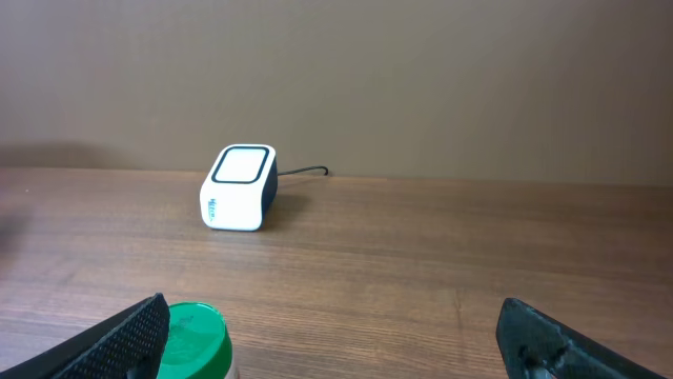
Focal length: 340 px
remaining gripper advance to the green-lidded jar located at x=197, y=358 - 0.070m
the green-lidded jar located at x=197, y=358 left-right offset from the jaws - 0.082m left
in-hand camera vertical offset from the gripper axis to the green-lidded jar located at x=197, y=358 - 0.105m down
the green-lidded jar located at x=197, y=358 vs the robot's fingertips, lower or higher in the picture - lower
